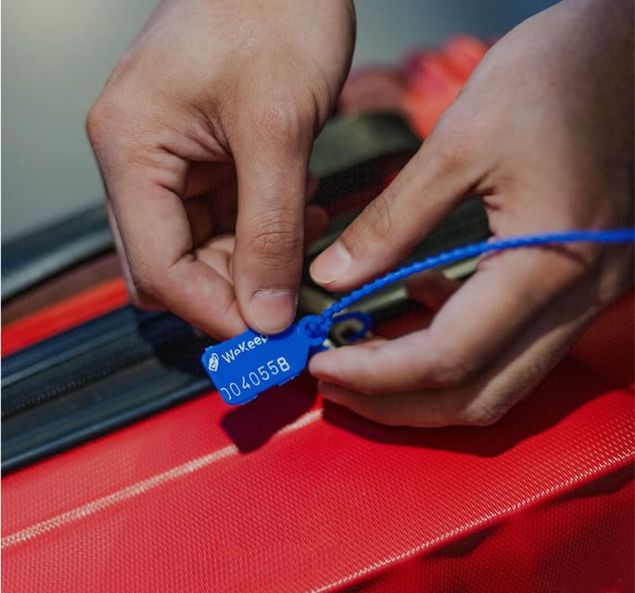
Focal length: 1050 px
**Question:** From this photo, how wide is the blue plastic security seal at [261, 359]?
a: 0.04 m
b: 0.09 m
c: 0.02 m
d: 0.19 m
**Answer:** c

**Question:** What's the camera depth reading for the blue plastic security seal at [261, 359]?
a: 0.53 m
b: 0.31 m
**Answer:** b

